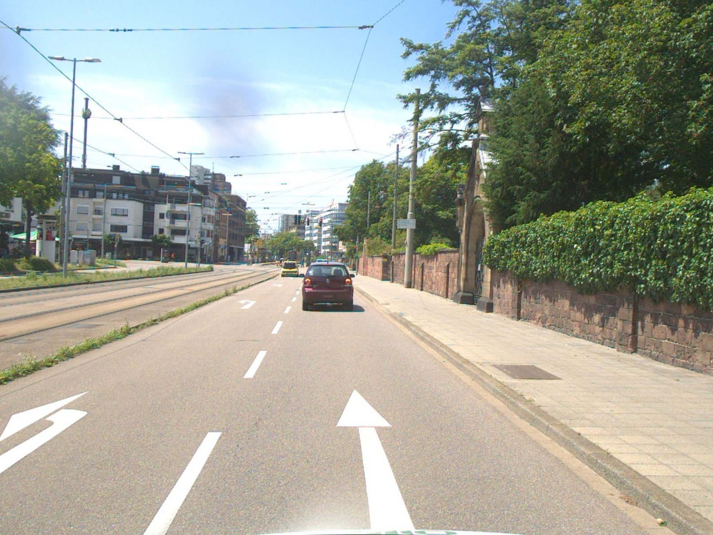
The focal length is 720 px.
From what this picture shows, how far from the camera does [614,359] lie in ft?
36.0

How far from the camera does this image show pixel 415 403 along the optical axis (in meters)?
7.75

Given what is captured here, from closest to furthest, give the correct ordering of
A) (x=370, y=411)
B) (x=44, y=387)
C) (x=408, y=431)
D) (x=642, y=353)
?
(x=408, y=431), (x=370, y=411), (x=44, y=387), (x=642, y=353)

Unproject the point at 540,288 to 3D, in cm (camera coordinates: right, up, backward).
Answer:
(442, -48, -1722)

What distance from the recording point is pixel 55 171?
176 ft

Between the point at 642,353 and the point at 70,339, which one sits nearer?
the point at 642,353

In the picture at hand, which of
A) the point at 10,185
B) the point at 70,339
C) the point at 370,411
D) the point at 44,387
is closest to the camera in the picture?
the point at 370,411

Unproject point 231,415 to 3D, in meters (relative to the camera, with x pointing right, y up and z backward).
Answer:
(-1.22, -1.38, -7.03)

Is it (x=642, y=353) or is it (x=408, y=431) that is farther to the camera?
(x=642, y=353)

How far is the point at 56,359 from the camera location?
1066cm

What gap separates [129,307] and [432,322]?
940 centimetres

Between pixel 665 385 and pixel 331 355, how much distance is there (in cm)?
511

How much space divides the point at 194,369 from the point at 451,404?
4049 mm

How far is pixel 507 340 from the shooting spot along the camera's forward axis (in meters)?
13.3

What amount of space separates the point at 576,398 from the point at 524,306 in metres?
10.9

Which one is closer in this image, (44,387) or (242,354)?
(44,387)

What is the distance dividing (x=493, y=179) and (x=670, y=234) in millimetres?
10084

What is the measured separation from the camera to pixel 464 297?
25614 millimetres

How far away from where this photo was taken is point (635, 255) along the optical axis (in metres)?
11.5

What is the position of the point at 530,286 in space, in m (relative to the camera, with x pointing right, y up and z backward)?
(4.35, -0.45, -17.99)

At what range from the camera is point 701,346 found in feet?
32.9

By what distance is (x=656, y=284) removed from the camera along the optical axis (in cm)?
1080

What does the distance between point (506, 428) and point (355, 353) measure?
17.7 feet
